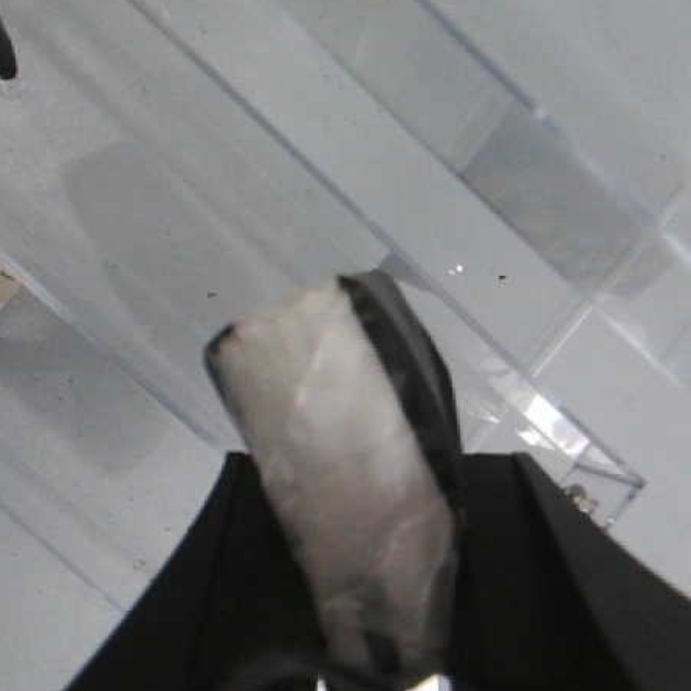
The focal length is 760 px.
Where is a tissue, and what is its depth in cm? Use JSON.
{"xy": [340, 436], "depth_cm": 9.4}
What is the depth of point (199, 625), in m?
0.08
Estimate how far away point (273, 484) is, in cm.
9.7
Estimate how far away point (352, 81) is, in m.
0.26
